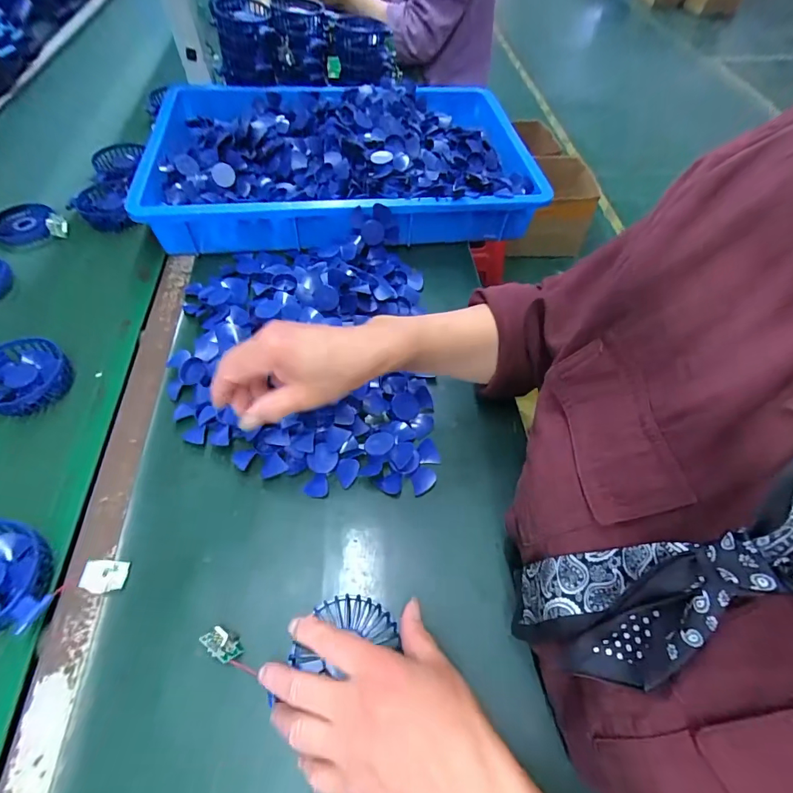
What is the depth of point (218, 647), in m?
0.315
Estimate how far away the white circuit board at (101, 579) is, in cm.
34.7
